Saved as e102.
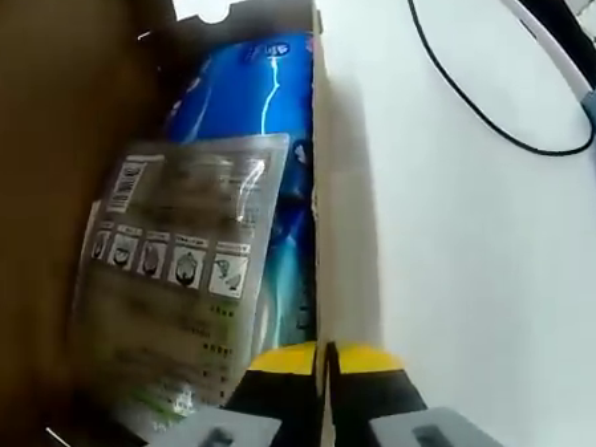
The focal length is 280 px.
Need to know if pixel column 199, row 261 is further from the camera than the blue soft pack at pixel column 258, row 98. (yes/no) No
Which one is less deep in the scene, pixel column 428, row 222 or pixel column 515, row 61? Pixel column 428, row 222
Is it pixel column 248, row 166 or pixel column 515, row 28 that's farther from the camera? Pixel column 515, row 28
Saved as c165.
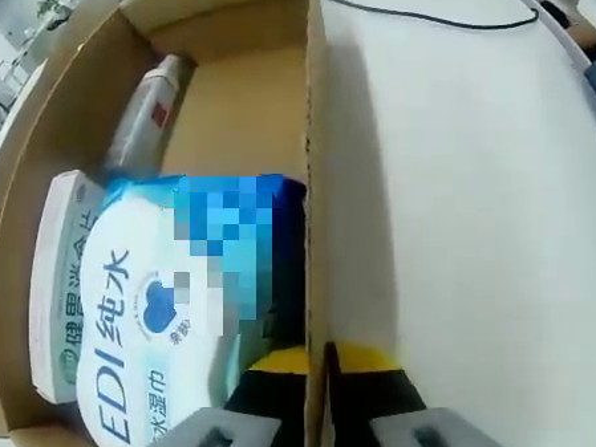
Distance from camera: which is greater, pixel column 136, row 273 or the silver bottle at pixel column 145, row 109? The silver bottle at pixel column 145, row 109
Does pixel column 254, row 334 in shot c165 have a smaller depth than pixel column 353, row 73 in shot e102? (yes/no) Yes
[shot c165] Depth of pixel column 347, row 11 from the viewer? About 203 mm
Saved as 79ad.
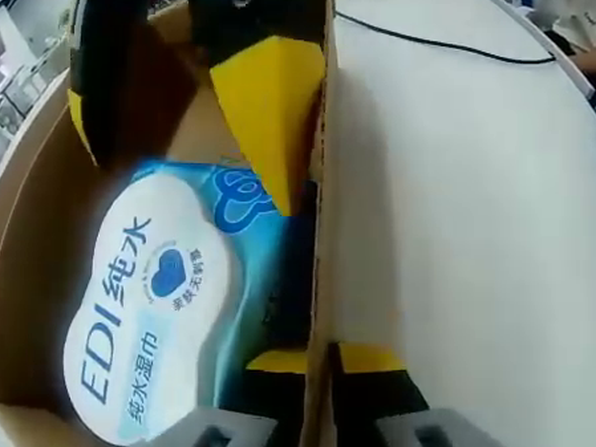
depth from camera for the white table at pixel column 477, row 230 About 130 mm
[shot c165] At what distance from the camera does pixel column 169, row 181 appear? About 107 mm
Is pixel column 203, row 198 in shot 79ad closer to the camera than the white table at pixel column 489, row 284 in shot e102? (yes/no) Yes
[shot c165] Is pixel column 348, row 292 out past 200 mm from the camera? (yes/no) No
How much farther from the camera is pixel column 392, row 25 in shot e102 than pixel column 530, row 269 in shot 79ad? 133 mm
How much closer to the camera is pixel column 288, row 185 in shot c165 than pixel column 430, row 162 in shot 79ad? 53 mm
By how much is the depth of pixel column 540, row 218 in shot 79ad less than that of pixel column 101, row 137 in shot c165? 25 mm
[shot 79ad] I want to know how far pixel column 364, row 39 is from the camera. About 230 mm
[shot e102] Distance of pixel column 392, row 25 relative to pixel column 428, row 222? About 236 mm
